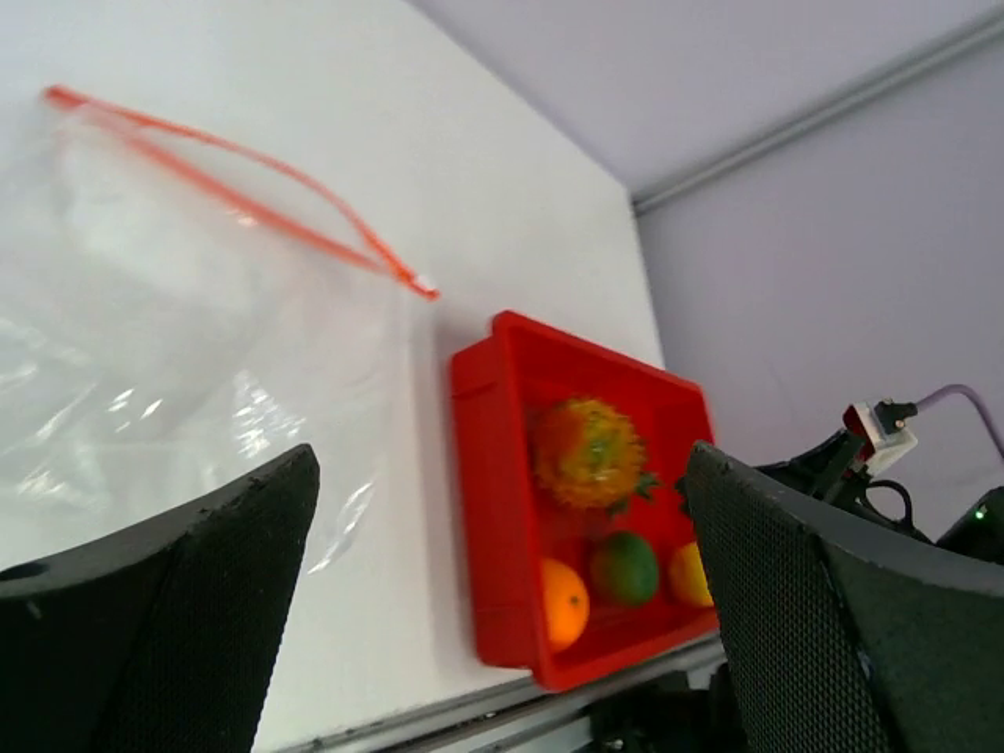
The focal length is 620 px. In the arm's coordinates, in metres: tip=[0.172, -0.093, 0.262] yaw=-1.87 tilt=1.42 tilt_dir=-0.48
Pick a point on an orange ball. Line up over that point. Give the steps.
Orange ball: pixel (567, 596)
Going straight down, the gripper lands at: (108, 561)
Gap right in the image ≈ 0.299 m
Gap up in the image ≈ 0.003 m
Image right, in the arm's axes = (cos(yaw), sin(yaw)) = (cos(-1.87), sin(-1.87)) = (-0.295, -0.956)
Image up, in the arm's axes = (-sin(yaw), cos(yaw)) = (0.956, -0.295)
Move = gap right × image right + gap up × image up = 0.299 × (-0.295, -0.956) + 0.003 × (0.956, -0.295) = (-0.085, -0.287) m
New position = tip + move = (0.172, -0.093) + (-0.085, -0.287) = (0.087, -0.380) m
Distance to move = √((-0.085)² + (-0.287)²) = 0.299 m
Lined up to begin with (within 0.02 m)? 0.299 ≥ 0.02, so no
